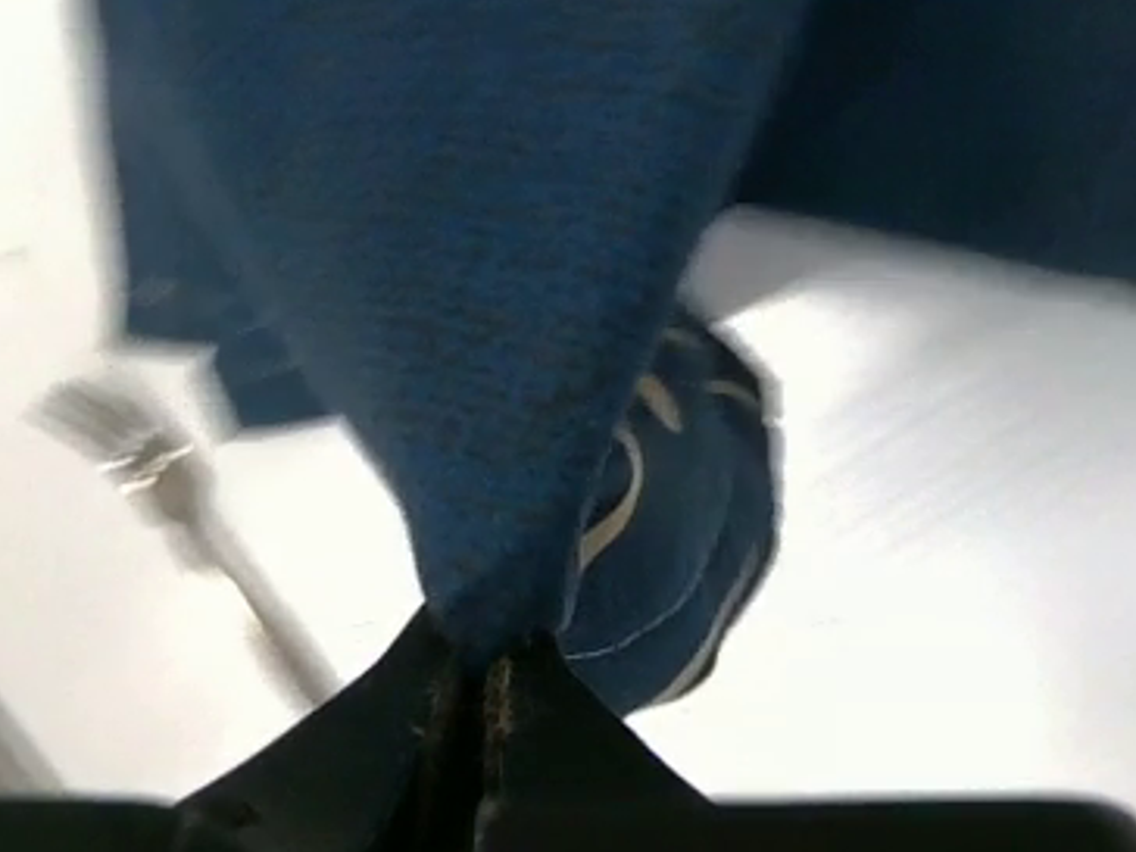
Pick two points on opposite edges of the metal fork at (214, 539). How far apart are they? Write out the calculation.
Real size ~ 12.5 cm
Endpoints: (70, 382), (319, 653)
Size in pixels = sqrt((319 - 70)**2 + (653 - 382)**2) = 368 px
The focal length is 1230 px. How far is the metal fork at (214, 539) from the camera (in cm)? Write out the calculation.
Depth = focal length * real size / size in pixels = 1230 * 12.5 / 368 = 41.8 cm
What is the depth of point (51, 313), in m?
0.409
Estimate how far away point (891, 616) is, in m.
0.317
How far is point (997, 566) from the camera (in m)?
0.302
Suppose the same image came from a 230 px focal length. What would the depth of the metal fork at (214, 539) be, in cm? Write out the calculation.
Depth = focal length * real size / size in pixels = 230 * 12.5 / 368 = 7.8 cm
